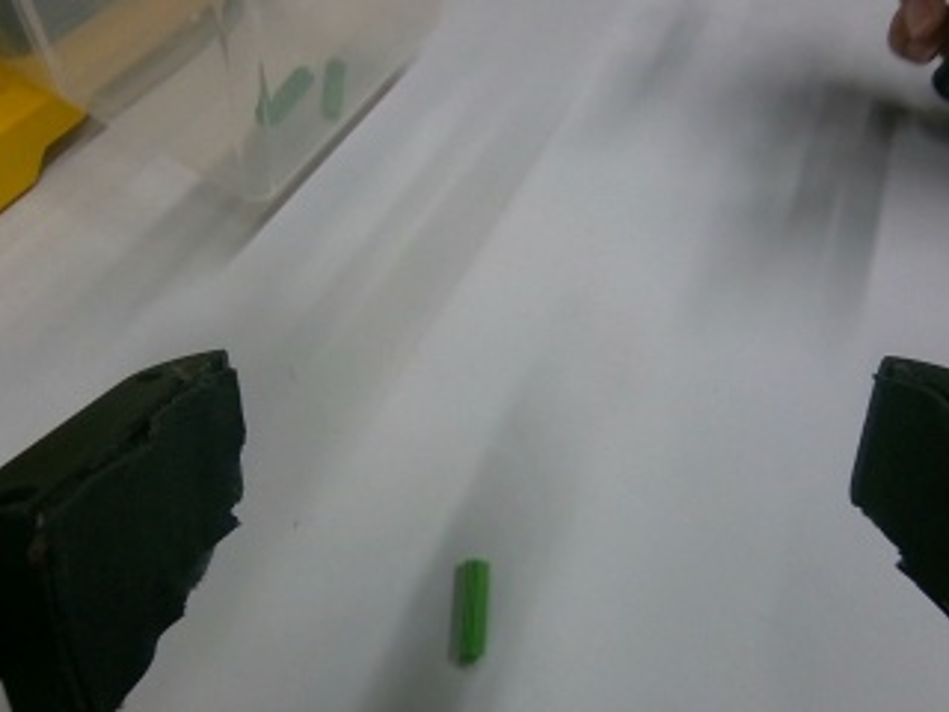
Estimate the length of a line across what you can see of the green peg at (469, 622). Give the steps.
Actual size ≈ 2.6 cm
Edge pixels: (468, 666), (472, 559)
Size in the image = √((472 − 468)² + (666 − 559)²) = 107 px
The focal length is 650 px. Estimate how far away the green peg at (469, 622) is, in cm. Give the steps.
Distance from the camera = focal length × actual size / size in the image = 650 × 2.6 / 107 = 15.8 cm
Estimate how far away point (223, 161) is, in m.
0.18
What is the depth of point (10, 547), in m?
0.06
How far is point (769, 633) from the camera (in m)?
0.19
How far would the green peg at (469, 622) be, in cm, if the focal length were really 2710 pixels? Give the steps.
Distance from the camera = focal length × actual size / size in the image = 2710 × 2.6 / 107 = 65.9 cm
